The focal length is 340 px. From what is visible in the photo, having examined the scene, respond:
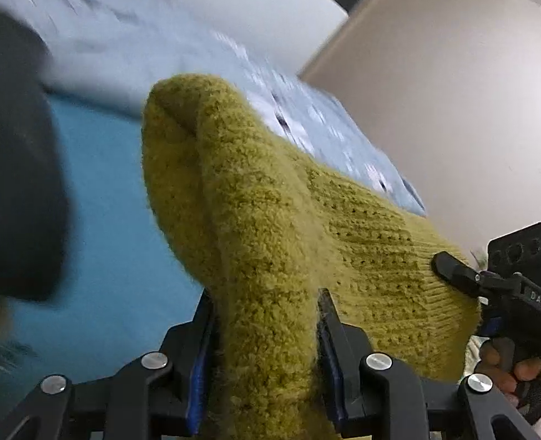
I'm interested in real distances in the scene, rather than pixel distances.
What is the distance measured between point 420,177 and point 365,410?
2855 mm

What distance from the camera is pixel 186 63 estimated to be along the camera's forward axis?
75.5cm

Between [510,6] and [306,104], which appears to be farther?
[510,6]

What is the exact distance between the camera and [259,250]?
10.0cm

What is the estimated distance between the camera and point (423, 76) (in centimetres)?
269.6

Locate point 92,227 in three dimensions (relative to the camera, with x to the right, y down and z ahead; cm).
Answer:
(-21.8, 1.1, 37.8)

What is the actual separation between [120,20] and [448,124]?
2.60 m

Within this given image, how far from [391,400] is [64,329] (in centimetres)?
30.7

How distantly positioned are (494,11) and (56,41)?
334.6cm

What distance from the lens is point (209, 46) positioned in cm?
103.0

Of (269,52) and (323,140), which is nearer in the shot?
(323,140)

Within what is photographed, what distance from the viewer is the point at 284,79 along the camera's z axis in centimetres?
146.9

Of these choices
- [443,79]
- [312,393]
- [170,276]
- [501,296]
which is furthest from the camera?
[443,79]

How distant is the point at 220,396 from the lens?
85mm

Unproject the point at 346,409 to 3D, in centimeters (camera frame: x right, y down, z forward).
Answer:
(1.8, 4.5, 7.1)

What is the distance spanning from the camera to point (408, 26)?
285.8 cm

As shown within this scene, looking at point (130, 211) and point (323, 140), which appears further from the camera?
point (323, 140)

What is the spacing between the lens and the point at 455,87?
2452 mm

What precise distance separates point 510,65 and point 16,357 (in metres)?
3.17

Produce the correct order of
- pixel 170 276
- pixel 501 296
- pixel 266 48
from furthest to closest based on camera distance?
1. pixel 266 48
2. pixel 170 276
3. pixel 501 296

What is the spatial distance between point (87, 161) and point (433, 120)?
282.0cm

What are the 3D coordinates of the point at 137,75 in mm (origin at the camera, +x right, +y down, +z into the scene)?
(-259, -280, 584)

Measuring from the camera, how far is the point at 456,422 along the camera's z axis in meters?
0.07
